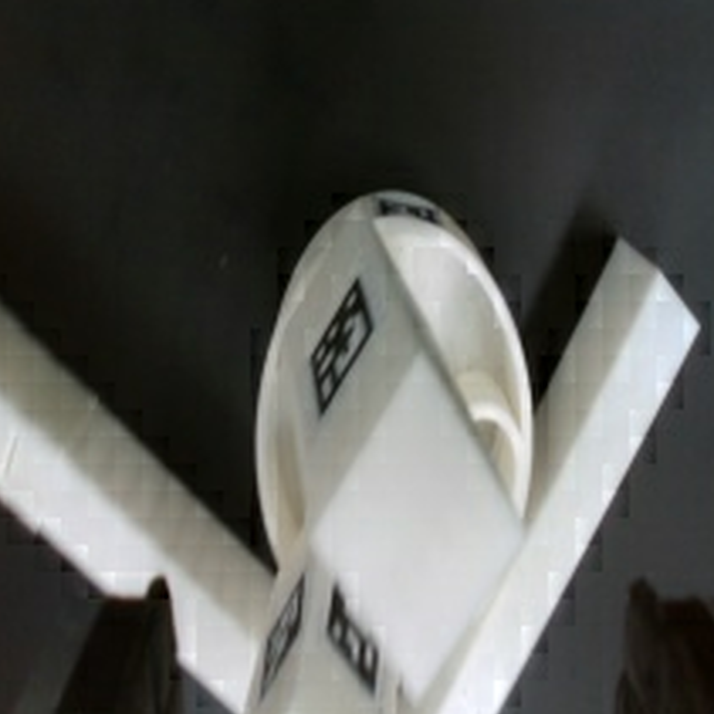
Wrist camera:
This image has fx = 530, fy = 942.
point (289, 194) or point (316, 319) nearer to camera
Point (316, 319).
Estimate the distance from the camera to point (631, 563). Use m.
0.242 meters.
I'd like the distance from the camera to point (197, 414). Use m.
0.226 meters.
what depth is point (309, 187) at
Use m.
0.209 meters.
Let me know the depth of point (76, 380). Use m.
0.221 meters.
How far away from the viewer does point (698, 59) sit (m)?
0.201 meters.
